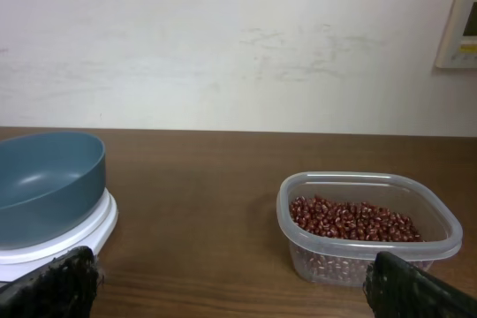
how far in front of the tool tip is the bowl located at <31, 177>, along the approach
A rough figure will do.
around 25 cm
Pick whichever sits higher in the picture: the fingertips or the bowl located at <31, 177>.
the bowl located at <31, 177>
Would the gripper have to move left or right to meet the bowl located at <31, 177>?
left
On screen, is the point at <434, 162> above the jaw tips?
yes
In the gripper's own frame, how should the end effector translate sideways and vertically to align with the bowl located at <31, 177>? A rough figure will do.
27 cm to the left / 11 cm down
